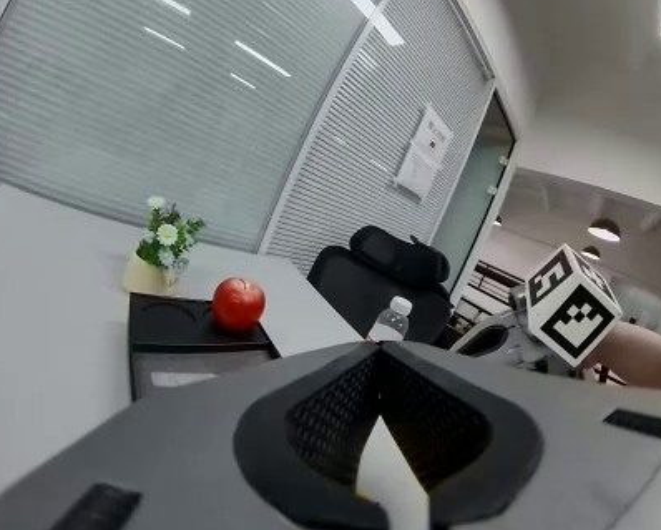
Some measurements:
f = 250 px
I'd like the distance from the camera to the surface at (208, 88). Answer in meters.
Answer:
0.640 meters
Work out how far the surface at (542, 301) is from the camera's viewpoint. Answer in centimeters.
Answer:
16.9 centimeters
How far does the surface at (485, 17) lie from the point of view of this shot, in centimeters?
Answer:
95.9 centimeters
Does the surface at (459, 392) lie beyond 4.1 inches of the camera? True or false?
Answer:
false
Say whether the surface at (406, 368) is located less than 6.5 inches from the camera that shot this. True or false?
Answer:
true
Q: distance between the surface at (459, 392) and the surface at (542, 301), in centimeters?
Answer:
17.2 centimeters
